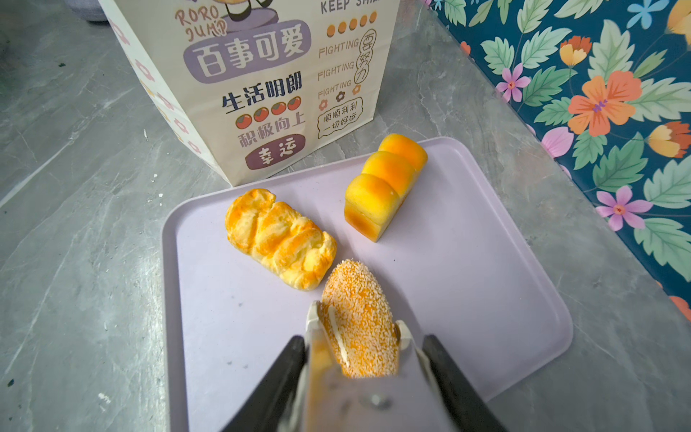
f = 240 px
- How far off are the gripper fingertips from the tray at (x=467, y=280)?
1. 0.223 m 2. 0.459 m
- 1
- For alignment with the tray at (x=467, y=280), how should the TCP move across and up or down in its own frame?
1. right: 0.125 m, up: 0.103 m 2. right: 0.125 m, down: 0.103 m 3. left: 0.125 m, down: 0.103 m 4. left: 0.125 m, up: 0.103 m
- 2
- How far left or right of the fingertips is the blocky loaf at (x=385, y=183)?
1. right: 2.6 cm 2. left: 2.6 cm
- 1
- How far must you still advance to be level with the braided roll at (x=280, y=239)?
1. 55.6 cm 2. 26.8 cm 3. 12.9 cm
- 3
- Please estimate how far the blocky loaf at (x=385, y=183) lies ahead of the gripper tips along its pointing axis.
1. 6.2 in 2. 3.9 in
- 1
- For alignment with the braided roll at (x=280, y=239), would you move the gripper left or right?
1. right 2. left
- 2
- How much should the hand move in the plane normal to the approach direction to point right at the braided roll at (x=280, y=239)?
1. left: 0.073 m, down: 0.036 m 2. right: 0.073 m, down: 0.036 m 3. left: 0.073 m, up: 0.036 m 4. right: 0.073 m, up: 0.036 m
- 1
